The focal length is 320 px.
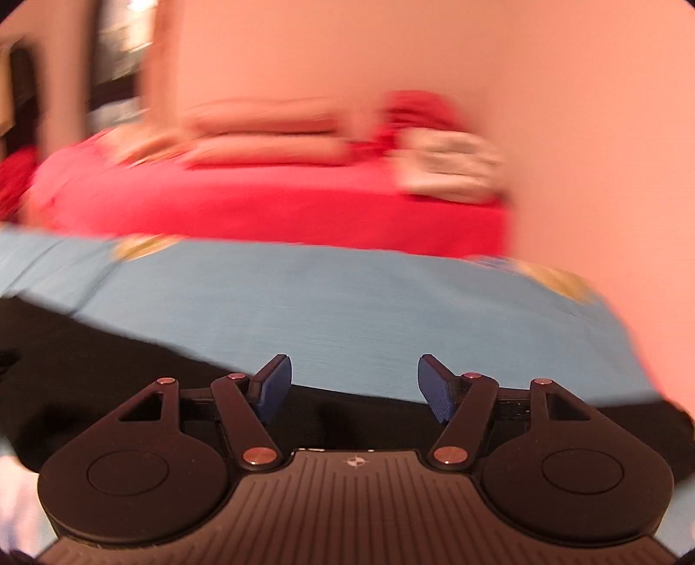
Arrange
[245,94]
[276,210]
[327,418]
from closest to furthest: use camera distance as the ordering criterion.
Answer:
[327,418], [276,210], [245,94]

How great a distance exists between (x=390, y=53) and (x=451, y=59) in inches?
10.38

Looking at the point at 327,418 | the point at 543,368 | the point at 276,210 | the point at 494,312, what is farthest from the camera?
the point at 276,210

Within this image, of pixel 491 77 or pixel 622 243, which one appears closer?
pixel 622 243

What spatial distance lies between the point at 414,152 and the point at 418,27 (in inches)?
29.62

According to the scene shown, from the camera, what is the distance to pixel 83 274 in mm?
365

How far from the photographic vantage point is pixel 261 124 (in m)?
0.830

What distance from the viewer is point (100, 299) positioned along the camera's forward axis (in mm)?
325

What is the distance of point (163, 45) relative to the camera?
1.033 meters

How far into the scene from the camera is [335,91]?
1.186 metres

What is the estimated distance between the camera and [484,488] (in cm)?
4.6

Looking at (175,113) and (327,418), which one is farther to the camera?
(175,113)

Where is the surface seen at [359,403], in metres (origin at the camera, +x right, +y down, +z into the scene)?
(0.005, 0.090, 0.233)

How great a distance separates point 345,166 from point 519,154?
51.9cm

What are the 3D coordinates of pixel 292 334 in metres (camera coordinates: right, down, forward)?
(-0.058, 0.048, 0.304)

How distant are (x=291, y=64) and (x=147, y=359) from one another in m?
1.322

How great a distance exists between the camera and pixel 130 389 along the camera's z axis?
22.1 cm

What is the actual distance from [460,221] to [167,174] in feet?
2.851

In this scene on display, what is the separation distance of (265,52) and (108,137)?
750mm

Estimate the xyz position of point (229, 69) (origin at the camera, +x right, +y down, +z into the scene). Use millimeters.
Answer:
(-547, -943, 1129)

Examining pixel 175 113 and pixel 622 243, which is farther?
pixel 175 113

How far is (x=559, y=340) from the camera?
0.301 meters

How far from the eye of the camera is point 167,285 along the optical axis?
1.180 feet
